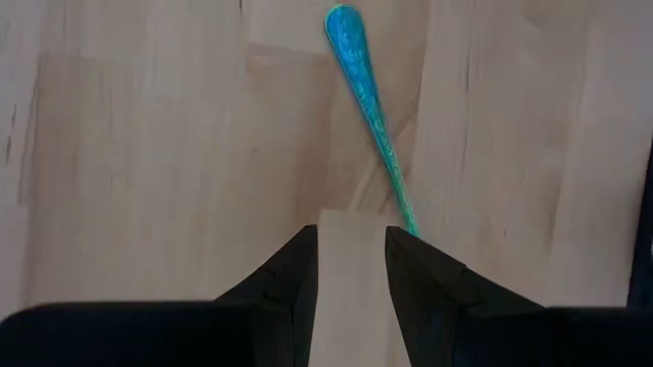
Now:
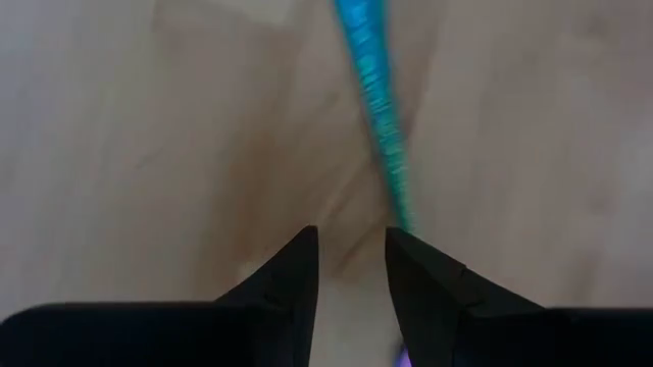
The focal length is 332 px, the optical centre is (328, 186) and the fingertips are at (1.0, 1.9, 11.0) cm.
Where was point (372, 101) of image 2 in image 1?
[368, 110]
